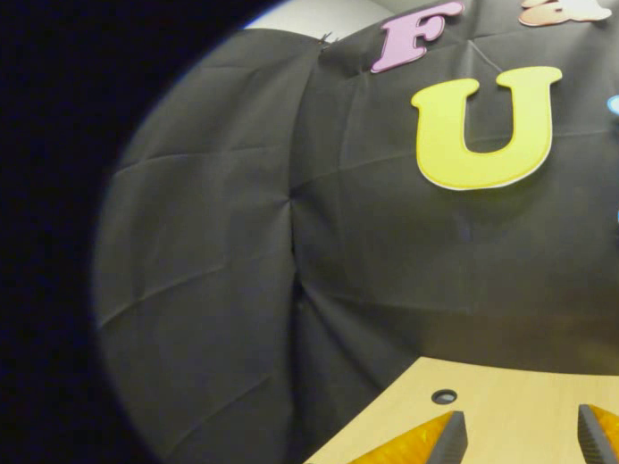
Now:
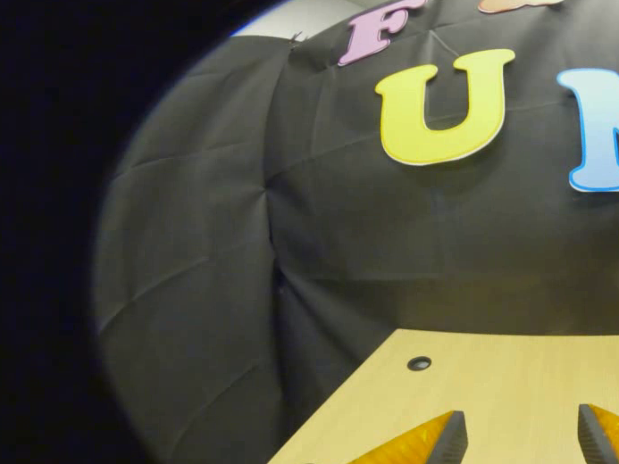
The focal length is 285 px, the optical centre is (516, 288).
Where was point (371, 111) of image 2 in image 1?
[406, 126]
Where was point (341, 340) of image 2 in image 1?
[362, 364]
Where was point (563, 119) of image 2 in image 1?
[612, 149]
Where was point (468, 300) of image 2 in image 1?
[500, 334]
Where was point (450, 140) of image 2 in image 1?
[493, 165]
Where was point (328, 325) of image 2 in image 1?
[347, 345]
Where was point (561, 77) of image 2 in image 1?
[612, 102]
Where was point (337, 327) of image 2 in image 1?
[357, 350]
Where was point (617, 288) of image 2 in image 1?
out of view
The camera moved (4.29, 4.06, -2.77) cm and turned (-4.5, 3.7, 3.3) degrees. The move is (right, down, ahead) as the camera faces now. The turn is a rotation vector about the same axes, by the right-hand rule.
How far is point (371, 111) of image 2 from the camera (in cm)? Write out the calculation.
Same point in image 1: (406, 126)
Lens distortion: too large to triangulate
Depth by eye: about 50.7 cm
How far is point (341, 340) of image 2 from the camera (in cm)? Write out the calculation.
Same point in image 1: (362, 364)
Lens distortion: too large to triangulate
Depth by eye: about 83.0 cm
